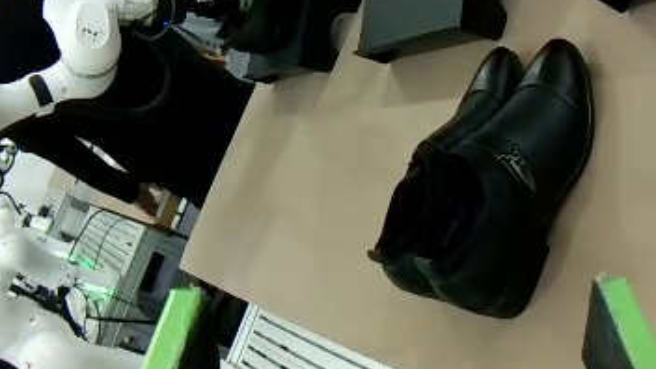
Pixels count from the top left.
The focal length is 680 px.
gripper opening for the shoe seen at (511,172): 11 cm
